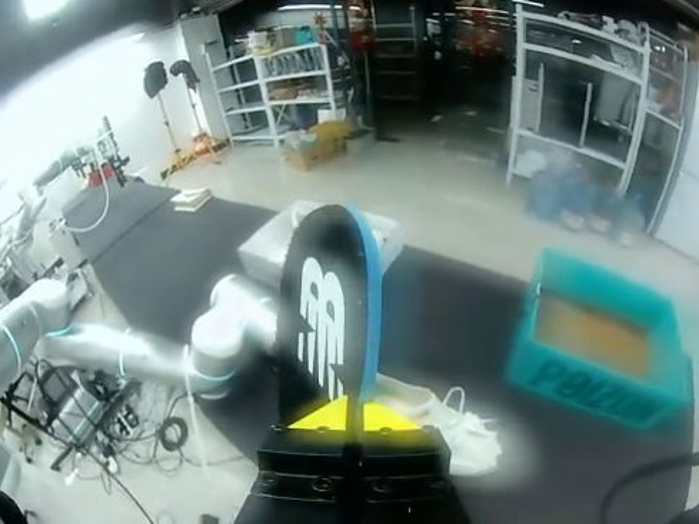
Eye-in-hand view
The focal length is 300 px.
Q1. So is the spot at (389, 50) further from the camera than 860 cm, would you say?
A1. No

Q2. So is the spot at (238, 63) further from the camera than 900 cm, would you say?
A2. No

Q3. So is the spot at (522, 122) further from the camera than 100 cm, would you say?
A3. Yes

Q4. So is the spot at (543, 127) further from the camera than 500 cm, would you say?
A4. No

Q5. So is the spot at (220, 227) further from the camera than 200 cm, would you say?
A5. No

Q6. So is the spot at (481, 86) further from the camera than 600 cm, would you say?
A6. No

